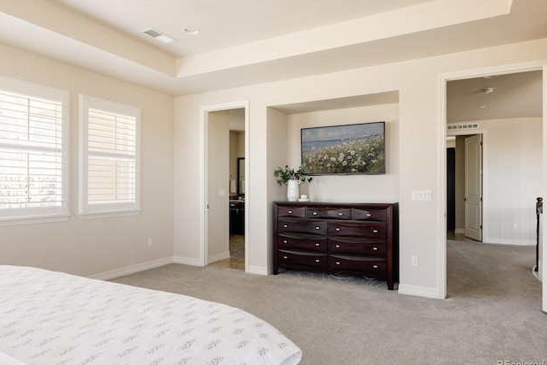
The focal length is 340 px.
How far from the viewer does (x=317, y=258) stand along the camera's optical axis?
439 cm

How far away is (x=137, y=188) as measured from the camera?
4.81 meters

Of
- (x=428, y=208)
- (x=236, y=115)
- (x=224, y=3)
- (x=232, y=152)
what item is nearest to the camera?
(x=224, y=3)

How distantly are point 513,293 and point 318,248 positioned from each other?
2214mm

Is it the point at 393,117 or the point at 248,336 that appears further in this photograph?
the point at 393,117

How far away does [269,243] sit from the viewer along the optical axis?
473 centimetres

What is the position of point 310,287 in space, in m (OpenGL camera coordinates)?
(0.44, -1.24, -4.03)

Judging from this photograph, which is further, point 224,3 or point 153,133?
point 153,133

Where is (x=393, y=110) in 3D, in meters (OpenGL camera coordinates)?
(1.62, 0.97, -4.60)

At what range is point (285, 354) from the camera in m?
1.25

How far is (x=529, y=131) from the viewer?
7079mm

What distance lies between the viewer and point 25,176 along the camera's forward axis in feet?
11.6

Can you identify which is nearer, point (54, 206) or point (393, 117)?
point (54, 206)

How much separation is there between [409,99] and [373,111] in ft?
2.85

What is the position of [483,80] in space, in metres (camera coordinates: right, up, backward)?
(2.87, 1.38, -4.68)

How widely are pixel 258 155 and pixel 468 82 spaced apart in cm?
309

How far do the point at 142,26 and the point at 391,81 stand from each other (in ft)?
9.16

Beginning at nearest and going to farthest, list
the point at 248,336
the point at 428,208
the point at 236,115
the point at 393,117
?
the point at 248,336 < the point at 428,208 < the point at 393,117 < the point at 236,115

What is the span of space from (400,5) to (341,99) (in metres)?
1.34

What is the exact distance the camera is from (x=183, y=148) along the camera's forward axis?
5378 mm

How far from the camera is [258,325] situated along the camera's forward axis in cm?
138

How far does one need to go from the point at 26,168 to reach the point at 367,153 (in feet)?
13.1

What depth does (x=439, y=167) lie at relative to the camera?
3.68 metres
